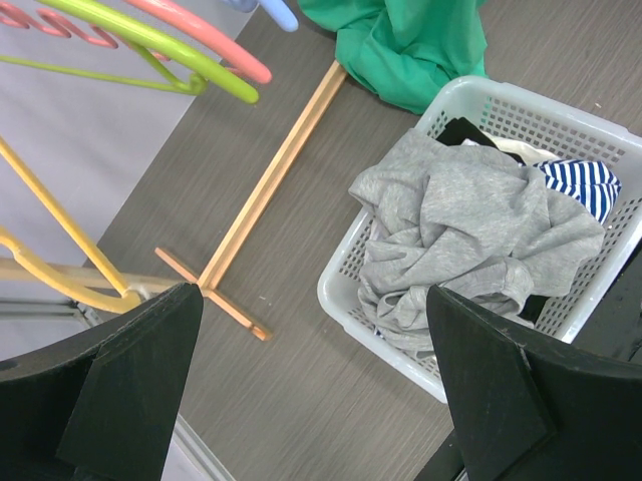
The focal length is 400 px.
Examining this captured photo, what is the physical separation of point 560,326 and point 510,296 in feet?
0.348

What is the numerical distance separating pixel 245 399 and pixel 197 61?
536mm

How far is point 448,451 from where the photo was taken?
0.510 m

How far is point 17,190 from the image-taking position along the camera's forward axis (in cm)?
61.2

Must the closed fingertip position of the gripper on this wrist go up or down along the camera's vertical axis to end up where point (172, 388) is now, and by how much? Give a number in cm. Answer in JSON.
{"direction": "down", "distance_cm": 2.6}

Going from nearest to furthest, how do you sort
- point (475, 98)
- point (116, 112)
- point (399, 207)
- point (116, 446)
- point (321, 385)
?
point (116, 446)
point (399, 207)
point (475, 98)
point (321, 385)
point (116, 112)

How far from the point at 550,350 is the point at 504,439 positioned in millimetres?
24

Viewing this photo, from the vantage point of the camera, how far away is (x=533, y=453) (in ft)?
0.253

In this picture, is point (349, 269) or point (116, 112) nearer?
point (349, 269)

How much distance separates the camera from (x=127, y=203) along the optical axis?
774mm

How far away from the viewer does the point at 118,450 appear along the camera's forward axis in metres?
0.087

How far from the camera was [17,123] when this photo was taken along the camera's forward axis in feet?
1.844

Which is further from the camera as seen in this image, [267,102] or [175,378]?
[267,102]

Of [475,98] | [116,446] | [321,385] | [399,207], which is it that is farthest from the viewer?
[321,385]

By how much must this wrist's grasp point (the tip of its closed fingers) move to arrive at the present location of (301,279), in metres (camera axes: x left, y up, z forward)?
(0.029, -0.039, 0.471)

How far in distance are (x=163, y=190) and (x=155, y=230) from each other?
0.078 metres

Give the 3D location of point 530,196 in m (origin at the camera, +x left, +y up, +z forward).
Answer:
(-0.195, 0.043, 0.365)

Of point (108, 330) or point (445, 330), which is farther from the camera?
point (445, 330)

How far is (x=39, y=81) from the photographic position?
21.77 inches

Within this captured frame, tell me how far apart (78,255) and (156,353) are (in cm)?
78.7

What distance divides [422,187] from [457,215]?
0.162ft

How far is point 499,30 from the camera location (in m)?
0.584

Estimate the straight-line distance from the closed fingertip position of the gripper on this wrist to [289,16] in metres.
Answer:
0.159

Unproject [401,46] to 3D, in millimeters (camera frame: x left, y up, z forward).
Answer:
(-111, 273, 544)

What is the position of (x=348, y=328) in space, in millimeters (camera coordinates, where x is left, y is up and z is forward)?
(-32, -102, 472)

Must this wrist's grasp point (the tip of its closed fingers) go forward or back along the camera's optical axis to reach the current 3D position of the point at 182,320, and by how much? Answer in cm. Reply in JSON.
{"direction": "back", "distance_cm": 2.2}

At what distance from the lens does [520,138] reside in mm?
493
